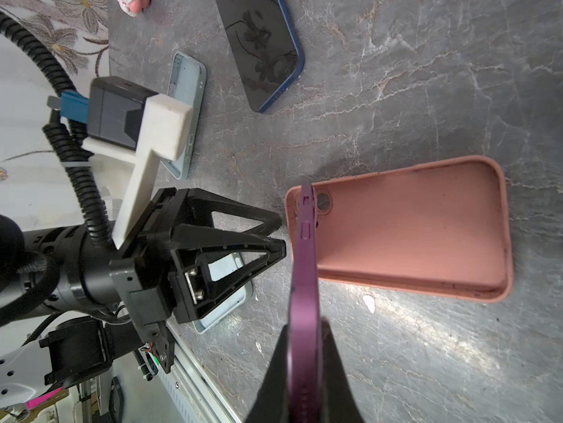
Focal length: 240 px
Seen from the camera, which is farther off, the pink phone case at pixel (x=415, y=226) or the dark blue phone at pixel (x=262, y=48)?
A: the pink phone case B: the dark blue phone
-> B
Seen from the camera, which is farther off, the point at (x=147, y=383) or the point at (x=399, y=283)?
A: the point at (x=147, y=383) B: the point at (x=399, y=283)
-> A
Seen from the camera, which is farther off, the point at (x=450, y=194) or the point at (x=349, y=34)?
A: the point at (x=349, y=34) B: the point at (x=450, y=194)
-> A
Seen from the camera, which is farther off, the point at (x=475, y=18) or the point at (x=368, y=110)?
A: the point at (x=368, y=110) B: the point at (x=475, y=18)
-> A
Seen from the camera, which is farther off, the point at (x=446, y=73) or the table at pixel (x=434, y=366)?
A: the point at (x=446, y=73) B: the table at pixel (x=434, y=366)
-> B
